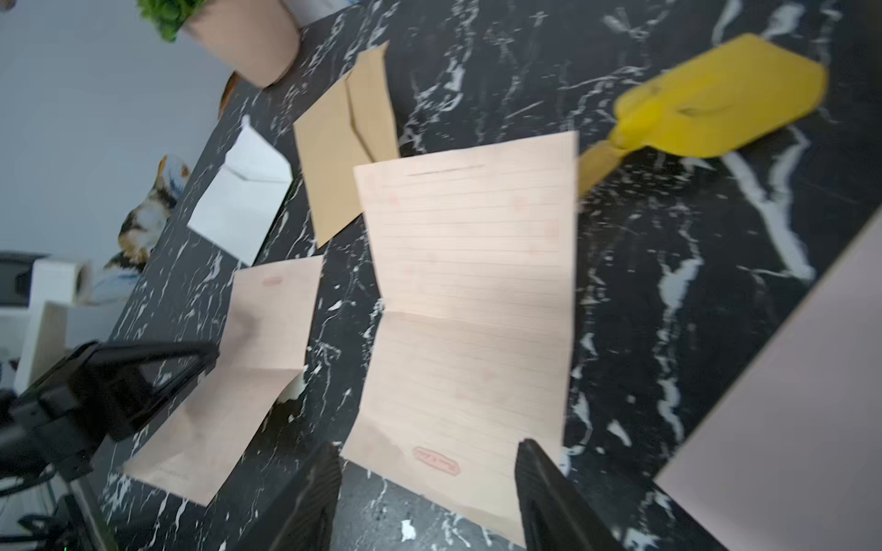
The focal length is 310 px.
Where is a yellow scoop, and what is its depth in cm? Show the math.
Position in the image: (749, 87)
Endpoints: (672, 69), (714, 156)
Apparent size = sqrt((714 - 672)^2 + (156 - 69)^2) = 97 px
Physical size ≈ 5.4 cm
Distance from the camera = focal length * physical size / apparent size = 310 * 5.4 / 97 = 17.3 cm
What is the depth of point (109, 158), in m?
0.531
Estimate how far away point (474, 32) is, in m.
0.306
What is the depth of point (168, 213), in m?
0.604
